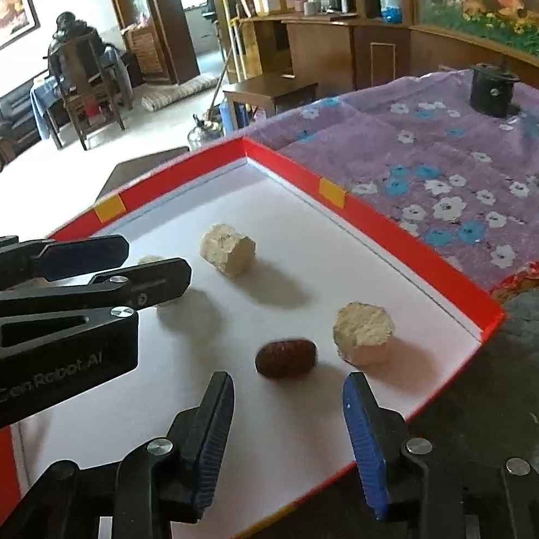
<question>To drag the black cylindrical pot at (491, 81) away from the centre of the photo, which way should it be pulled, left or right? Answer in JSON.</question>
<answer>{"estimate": "right"}</answer>
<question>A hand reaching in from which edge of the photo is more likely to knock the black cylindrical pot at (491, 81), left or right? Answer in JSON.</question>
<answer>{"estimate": "right"}</answer>
